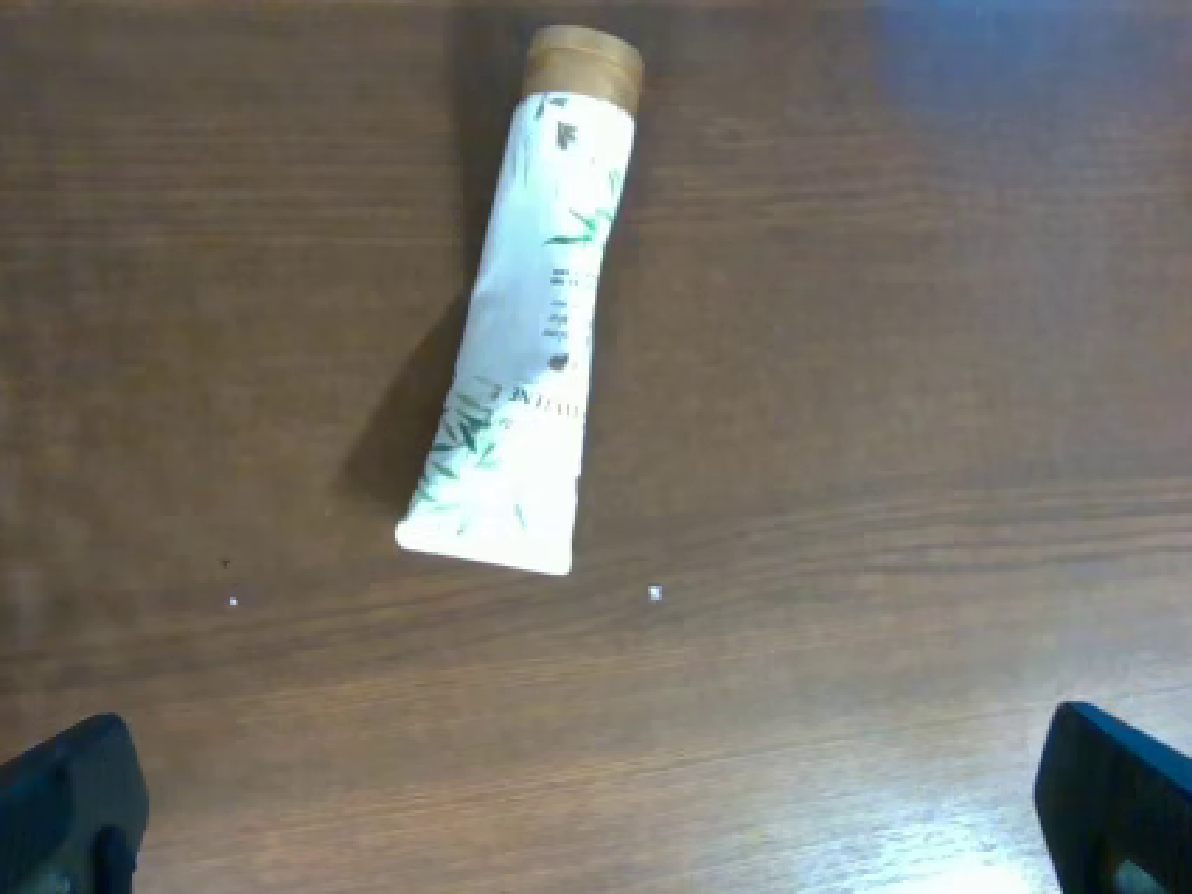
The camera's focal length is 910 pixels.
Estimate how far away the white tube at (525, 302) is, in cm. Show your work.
Physical span ≈ 20.9 cm
Edges: (481, 559), (574, 29)
Span in the image = √((574 - 481)² + (559 - 29)²) = 538 px
Depth = focal length · physical span / span in the image = 910 · 20.9 / 538 = 35.4 cm
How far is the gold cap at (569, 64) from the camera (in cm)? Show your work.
Physical span ≈ 4.4 cm
Edges: (529, 58), (640, 75)
Span in the image = √((640 - 529)² + (75 - 58)²) = 112 px
Depth = focal length · physical span / span in the image = 910 · 4.4 / 112 = 35.8 cm
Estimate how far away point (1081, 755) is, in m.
0.087
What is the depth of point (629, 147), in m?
0.364
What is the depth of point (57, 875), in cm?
8.3
